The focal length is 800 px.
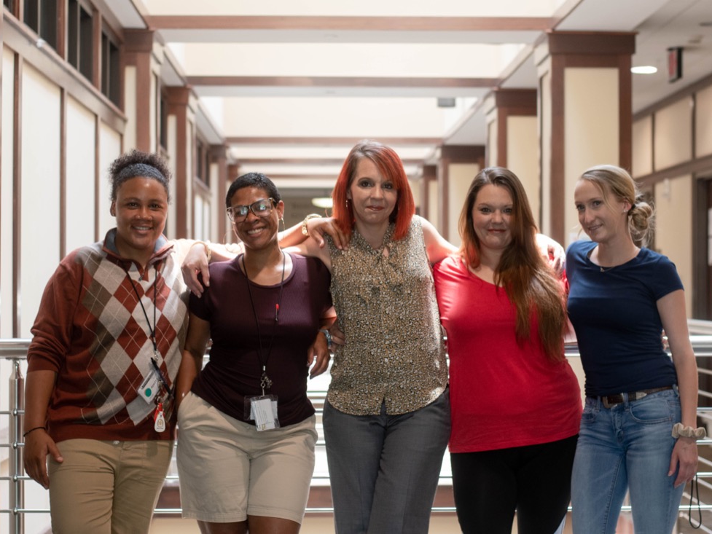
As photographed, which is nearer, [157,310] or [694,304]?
[157,310]

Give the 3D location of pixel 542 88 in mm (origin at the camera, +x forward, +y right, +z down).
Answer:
(7881, 1826, -1748)

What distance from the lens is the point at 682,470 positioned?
220 cm

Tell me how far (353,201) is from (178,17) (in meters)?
5.80

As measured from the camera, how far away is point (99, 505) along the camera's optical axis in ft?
7.12

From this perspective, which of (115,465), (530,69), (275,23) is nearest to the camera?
(115,465)

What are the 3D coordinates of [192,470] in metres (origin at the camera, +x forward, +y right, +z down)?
(2.28, -0.46, 0.58)

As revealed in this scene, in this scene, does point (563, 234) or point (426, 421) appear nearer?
point (426, 421)

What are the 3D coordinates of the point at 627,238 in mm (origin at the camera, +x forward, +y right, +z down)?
(2310, 779, -81)

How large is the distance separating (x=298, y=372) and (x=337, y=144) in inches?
484

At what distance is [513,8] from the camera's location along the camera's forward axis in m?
7.55

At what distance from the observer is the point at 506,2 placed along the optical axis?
7556 mm

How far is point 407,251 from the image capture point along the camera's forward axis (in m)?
2.39

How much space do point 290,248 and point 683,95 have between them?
898cm

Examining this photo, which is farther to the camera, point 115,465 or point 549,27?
point 549,27

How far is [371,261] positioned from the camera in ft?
7.74

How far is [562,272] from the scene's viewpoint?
2553mm

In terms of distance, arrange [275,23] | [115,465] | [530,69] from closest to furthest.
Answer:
[115,465] < [275,23] < [530,69]

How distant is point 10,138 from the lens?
14.6 feet

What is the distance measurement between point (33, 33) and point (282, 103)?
9289 mm

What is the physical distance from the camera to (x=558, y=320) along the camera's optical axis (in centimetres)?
234

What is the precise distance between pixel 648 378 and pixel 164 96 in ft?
28.3

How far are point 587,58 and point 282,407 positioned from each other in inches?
244
